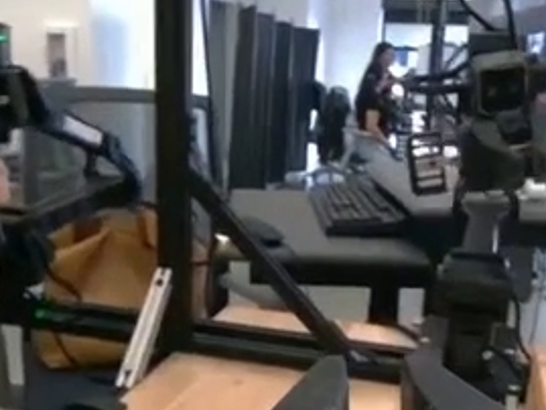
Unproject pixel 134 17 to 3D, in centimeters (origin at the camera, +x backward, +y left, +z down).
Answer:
(-548.5, 108.7, -148.2)

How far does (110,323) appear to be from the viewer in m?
0.876

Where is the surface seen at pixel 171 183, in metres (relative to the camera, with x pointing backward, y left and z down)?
(-0.793, 0.118, -0.023)

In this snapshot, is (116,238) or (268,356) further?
(116,238)

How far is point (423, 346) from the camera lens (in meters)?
0.802

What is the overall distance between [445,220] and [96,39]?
4738mm

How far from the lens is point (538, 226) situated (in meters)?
1.079

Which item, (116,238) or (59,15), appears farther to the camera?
(59,15)

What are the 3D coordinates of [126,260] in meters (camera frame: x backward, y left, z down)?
(-1.478, 0.322, 0.127)

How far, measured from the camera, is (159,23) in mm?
760

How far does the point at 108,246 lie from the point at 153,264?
10.4 centimetres

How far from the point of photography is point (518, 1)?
125.2cm

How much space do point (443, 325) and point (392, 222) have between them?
351 millimetres

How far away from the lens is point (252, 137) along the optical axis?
18.086 ft

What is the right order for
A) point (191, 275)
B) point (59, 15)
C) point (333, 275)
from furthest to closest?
point (59, 15)
point (333, 275)
point (191, 275)

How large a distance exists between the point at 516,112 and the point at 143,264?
105.4cm

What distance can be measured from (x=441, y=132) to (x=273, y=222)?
2.305ft

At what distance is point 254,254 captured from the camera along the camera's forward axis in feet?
2.558

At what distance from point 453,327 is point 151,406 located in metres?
0.350

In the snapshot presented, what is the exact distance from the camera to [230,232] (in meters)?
0.783

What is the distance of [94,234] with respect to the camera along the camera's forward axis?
1.491 meters

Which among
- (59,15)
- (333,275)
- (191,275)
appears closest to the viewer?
(191,275)
